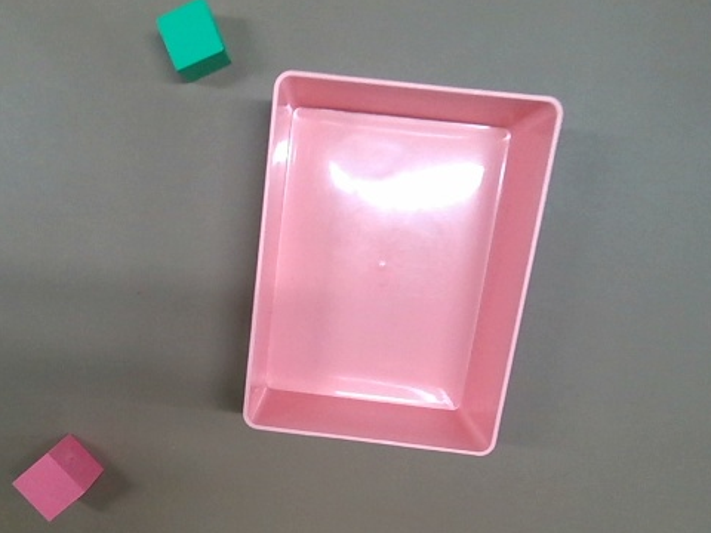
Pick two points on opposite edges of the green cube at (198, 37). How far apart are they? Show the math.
True span: about 5.0 cm
Opposite edges: (167, 51), (218, 30)
Apparent span = sqrt((218 - 167)^2 + (51 - 30)^2) = 55 px
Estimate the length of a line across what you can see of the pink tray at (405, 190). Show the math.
True span: about 32.5 cm
Opposite edges: (383, 441), (419, 86)
Apparent span = sqrt((419 - 383)^2 + (441 - 86)^2) = 357 px
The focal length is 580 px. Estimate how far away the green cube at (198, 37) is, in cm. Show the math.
Distance = focal length * true span / apparent span = 580 * 5.0 / 55 = 52.7 cm
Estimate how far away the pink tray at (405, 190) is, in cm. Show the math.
Distance = focal length * true span / apparent span = 580 * 32.5 / 357 = 52.8 cm
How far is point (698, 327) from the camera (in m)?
0.598
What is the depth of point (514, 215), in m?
0.539
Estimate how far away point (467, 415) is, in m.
0.612
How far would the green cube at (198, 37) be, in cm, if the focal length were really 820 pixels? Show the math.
Distance = focal length * true span / apparent span = 820 * 5.0 / 55 = 74.5 cm
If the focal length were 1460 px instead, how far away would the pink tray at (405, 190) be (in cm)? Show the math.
Distance = focal length * true span / apparent span = 1460 * 32.5 / 357 = 132.9 cm
